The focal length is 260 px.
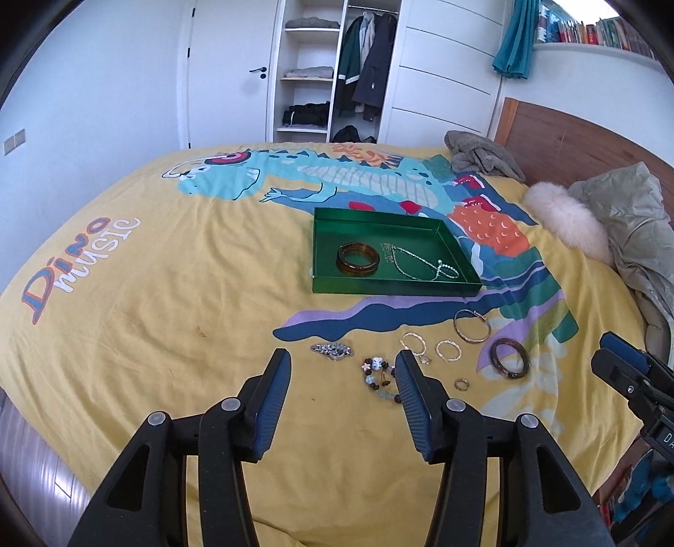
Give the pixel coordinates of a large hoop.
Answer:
(472, 326)

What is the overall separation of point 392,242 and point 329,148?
760 mm

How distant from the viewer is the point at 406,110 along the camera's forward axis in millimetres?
1322

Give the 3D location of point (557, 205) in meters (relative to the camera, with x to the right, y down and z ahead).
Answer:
(0.552, -0.211, 0.473)

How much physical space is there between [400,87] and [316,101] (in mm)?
797

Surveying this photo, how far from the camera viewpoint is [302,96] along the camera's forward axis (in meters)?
1.675

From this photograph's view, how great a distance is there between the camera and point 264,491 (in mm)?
200

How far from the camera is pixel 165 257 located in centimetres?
41.7

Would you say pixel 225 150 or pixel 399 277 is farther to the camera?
pixel 225 150

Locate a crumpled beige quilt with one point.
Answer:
(631, 235)

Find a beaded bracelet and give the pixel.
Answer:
(378, 377)

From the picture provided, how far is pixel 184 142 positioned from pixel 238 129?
2.085 feet

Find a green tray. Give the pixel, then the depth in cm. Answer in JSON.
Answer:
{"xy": [378, 290], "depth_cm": 40.7}

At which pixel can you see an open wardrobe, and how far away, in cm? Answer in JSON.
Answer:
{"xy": [332, 71], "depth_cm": 127.1}

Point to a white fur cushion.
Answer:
[565, 214]

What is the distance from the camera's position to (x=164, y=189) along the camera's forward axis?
2.092 ft

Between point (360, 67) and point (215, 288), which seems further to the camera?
point (360, 67)

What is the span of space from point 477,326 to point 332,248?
0.991 ft

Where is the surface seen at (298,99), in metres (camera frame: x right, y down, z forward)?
(-0.359, -1.529, 1.687)

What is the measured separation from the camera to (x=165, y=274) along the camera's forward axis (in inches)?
15.21

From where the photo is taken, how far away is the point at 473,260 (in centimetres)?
50.2

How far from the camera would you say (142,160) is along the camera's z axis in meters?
1.495

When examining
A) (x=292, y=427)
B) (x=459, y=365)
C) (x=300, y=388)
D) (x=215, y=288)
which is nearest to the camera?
(x=292, y=427)
